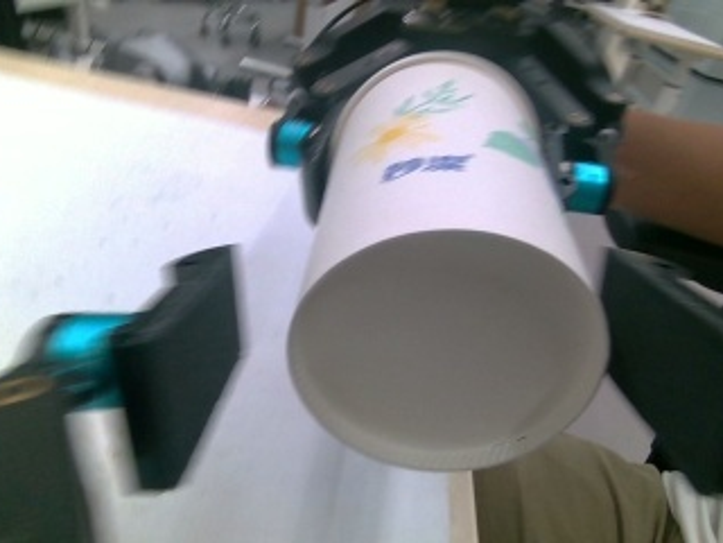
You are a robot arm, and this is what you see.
From the viewpoint of this photo, the point at x=376, y=326 is 9.0 cm away.
The Euclidean distance from the point at x=392, y=32 to the point at x=227, y=512 measures 20.1 cm.
Between the point at x=473, y=290 and the point at x=227, y=512, the one more in the foreground is the point at x=473, y=290.
Seen from the camera, the point at x=392, y=32 lies at a depth of 19.4 cm.
Seen from the camera, of the point at x=511, y=220 and the point at x=575, y=145 the further one is the point at x=575, y=145.
The z-distance from the camera to the point at x=190, y=87 is 182.5 cm.
Between the point at x=511, y=220 and the point at x=190, y=87, the distance is 198.3 cm.
